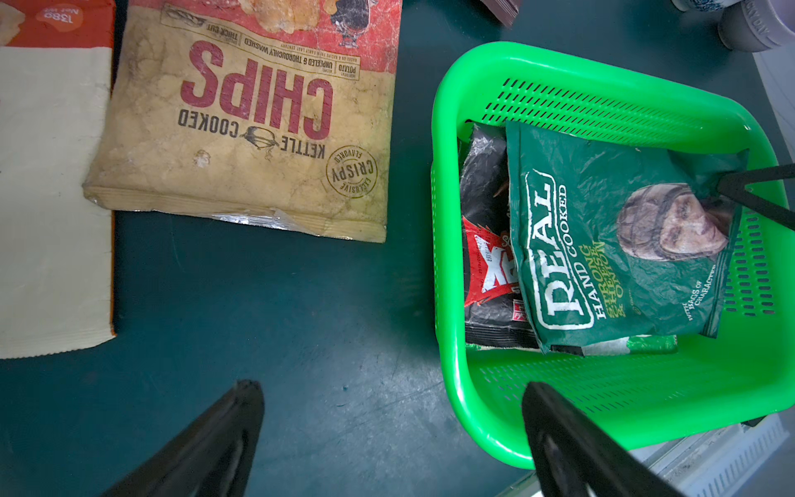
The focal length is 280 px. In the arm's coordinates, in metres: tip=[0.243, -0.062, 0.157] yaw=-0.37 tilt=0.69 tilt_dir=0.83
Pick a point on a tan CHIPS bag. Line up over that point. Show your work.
Tan CHIPS bag: pixel (249, 118)
Where the gripper would land: (344, 334)
Error right in the picture ≈ -0.080 m
Error up in the picture ≈ 0.161 m
Picture right, in the arm's axes = (cos(yaw), sin(yaw)) = (cos(-0.37), sin(-0.37)) = (0.932, -0.362)
Picture up, in the arm's axes = (-sin(yaw), cos(yaw)) = (0.362, 0.932)
Move = error right · picture right + error up · picture up = -0.080 · (0.932, -0.362) + 0.161 · (0.362, 0.932) = (-0.016, 0.179) m
Target = tip + move = (0.243, -0.062) + (-0.016, 0.179) = (0.227, 0.117) m
Length of the move = √((-0.016)² + 0.179²) = 0.180 m
Lined up before the move (within 0.02 m)? 0.180 ≥ 0.02, so no
